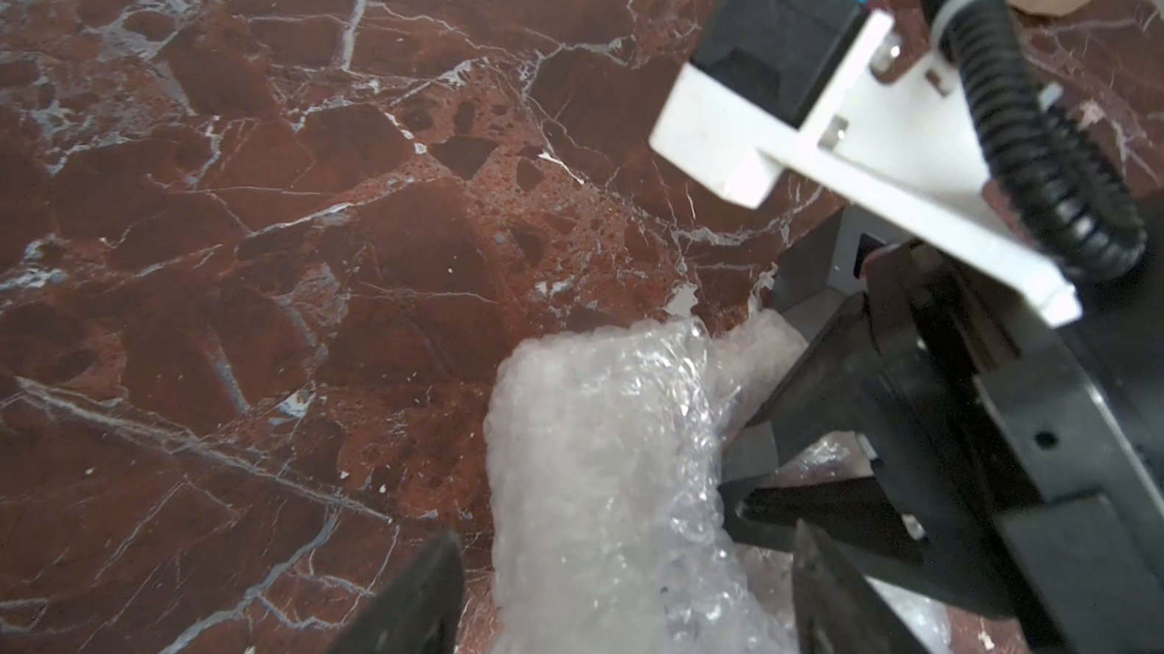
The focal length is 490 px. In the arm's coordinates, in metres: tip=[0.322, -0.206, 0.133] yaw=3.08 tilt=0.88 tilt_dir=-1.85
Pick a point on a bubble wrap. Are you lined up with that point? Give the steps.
Bubble wrap: at (577, 452)
Going straight down, the gripper lands at: (595, 539)
Offset right in the image ≈ -0.005 m
Offset up in the image ≈ 0.019 m
Image right, in the arm's axes = (cos(yaw), sin(yaw)) = (cos(3.08), sin(3.08)) = (-0.998, 0.062)
Image up, in the arm's axes = (-sin(yaw), cos(yaw)) = (-0.062, -0.998)
Move = offset right * image right + offset up * image up = -0.005 * (-0.998, 0.062) + 0.019 * (-0.062, -0.998) = (0.004, -0.019) m
Target = tip + move = (0.322, -0.206) + (0.004, -0.019) = (0.326, -0.225) m
Length of the move = sqrt(0.004^2 + (-0.019)^2) = 0.019 m
Lined up (within 0.02 m)? 0.019 < 0.02, so yes
